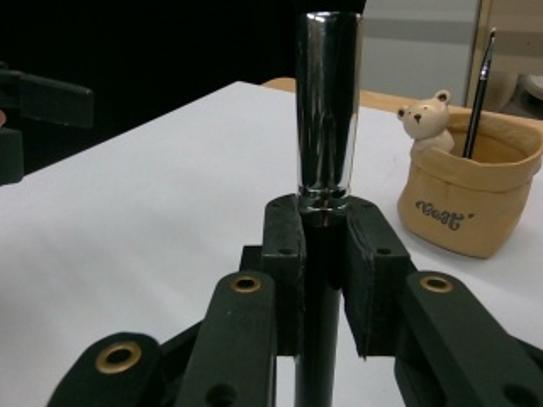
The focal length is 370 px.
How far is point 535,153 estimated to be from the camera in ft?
0.67

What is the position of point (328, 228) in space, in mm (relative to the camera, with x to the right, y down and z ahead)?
(12, 5, 79)

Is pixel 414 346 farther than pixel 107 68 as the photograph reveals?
No

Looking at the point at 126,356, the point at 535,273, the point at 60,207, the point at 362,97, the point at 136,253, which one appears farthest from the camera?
the point at 362,97

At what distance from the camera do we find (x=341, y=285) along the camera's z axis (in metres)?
0.09

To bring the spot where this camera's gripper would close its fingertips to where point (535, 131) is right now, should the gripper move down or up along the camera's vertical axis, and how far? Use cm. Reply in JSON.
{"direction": "up", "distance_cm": 5.2}

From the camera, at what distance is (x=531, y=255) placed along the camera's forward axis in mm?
244

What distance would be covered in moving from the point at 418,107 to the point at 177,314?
20.8 cm

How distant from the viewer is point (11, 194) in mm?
433

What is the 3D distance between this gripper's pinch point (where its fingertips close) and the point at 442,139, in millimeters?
155

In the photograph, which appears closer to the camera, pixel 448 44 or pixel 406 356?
pixel 406 356

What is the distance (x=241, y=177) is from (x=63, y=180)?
219mm

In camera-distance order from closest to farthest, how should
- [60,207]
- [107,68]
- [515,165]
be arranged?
[515,165] → [60,207] → [107,68]

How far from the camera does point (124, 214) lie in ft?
1.19

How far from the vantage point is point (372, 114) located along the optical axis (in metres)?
0.46

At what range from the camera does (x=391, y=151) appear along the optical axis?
1.251ft

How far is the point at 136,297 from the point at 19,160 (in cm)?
14.5

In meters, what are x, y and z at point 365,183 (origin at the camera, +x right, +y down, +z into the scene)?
(0.088, -0.018, 0.343)

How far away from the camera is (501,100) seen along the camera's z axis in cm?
164.3

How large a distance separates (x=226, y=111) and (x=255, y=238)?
29.3cm

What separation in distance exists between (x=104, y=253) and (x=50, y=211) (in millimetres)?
116

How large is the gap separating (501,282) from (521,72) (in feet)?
4.39

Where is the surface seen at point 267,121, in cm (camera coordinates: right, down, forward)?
(-0.5, -10.9, 49.0)

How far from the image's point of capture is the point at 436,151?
22.5 centimetres

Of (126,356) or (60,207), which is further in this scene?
(60,207)

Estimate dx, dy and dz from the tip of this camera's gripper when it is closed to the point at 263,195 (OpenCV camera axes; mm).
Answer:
(-20, -14, 239)

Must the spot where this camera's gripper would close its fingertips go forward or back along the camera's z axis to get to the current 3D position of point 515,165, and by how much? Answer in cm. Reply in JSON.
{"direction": "forward", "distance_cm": 8.9}
